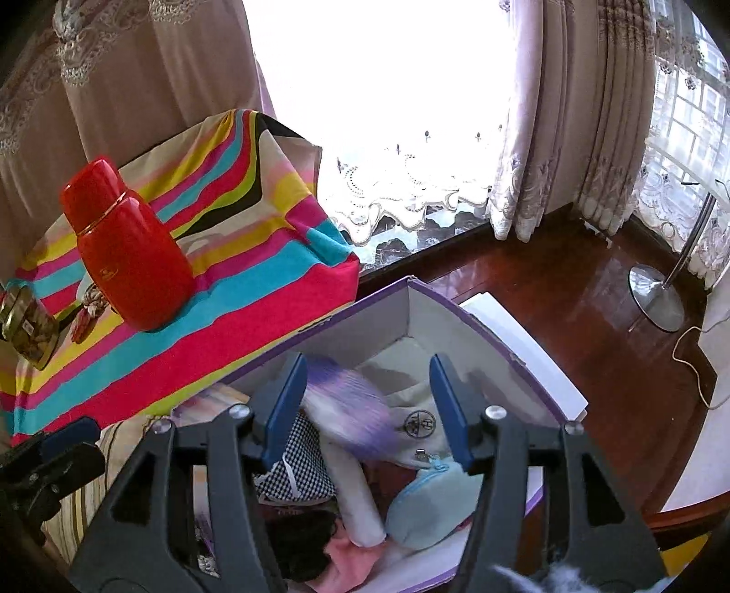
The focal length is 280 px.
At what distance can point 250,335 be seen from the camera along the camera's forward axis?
0.282 metres

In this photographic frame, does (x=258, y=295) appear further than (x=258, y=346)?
Yes

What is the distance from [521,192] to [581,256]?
607 millimetres

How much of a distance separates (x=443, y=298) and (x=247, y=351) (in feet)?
0.684

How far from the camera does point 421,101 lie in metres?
0.768

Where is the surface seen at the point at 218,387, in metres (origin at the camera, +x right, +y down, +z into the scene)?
(-0.147, 0.100, 0.235)

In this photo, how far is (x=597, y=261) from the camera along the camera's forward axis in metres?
1.128

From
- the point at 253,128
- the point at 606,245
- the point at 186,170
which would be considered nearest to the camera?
the point at 253,128

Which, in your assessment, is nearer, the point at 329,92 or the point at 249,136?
the point at 249,136

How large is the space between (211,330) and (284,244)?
15.1cm

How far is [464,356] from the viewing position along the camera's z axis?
0.939ft

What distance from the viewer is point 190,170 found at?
0.555 m

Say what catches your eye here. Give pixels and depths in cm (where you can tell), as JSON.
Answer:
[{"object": "pink cloth", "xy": [352, 555]}, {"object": "blurred striped cloth", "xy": [352, 407], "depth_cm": 23.5}, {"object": "white roll", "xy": [357, 497], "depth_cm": 20.3}, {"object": "light blue pouch", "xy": [424, 506], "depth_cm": 18.8}, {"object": "tin", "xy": [28, 323]}, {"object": "checked cloth", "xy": [296, 470], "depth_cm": 20.3}]

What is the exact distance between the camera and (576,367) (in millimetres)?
817

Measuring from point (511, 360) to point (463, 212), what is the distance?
1140 mm

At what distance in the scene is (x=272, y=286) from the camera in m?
0.327

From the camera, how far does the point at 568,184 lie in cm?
110.9

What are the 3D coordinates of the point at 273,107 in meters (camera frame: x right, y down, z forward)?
(-0.240, -0.449, 0.581)
